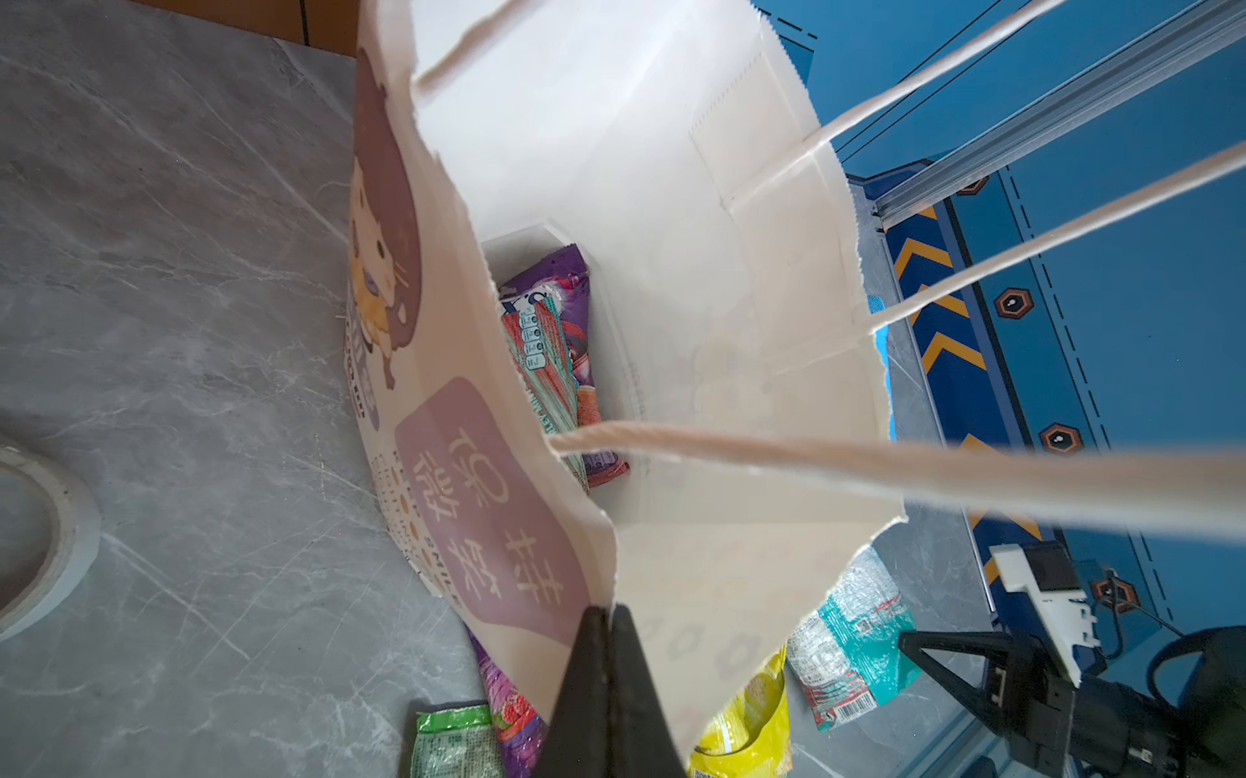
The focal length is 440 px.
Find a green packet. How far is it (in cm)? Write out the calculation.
Location: (456, 741)
Edges: (415, 741), (496, 741)
Size in pixels = 496 − 415 = 81 px
Actual size ≈ 5.2 cm
Depth = focal length × actual size / size in pixels = 440 × 5.2 / 81 = 28.2 cm
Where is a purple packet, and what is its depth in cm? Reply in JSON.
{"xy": [555, 279], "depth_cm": 32.2}
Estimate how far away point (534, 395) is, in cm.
29.3
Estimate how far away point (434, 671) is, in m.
0.293
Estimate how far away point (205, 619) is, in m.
0.248
